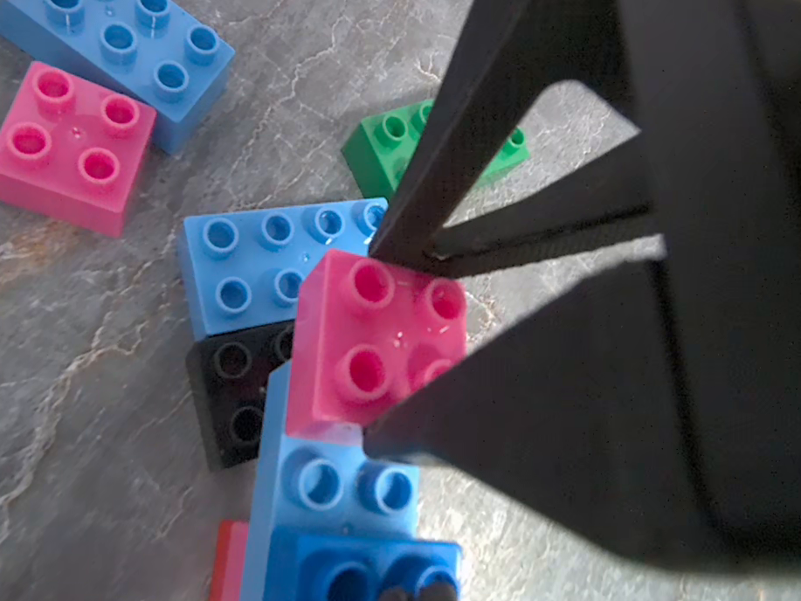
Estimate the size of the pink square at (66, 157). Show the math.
Physical size ≈ 3.5 cm
Opposite edges: (48, 215), (90, 82)
Apparent size = sqrt((90 - 48)^2 + (215 - 82)^2) = 139 px
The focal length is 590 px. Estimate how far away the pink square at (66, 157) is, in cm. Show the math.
Depth = focal length * physical size / apparent size = 590 * 3.5 / 139 = 14.9 cm
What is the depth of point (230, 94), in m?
0.200
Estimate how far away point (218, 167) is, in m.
0.190
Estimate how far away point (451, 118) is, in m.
0.093
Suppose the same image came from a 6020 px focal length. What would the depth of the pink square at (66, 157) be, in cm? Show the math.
Depth = focal length * physical size / apparent size = 6020 * 3.5 / 139 = 151.6 cm
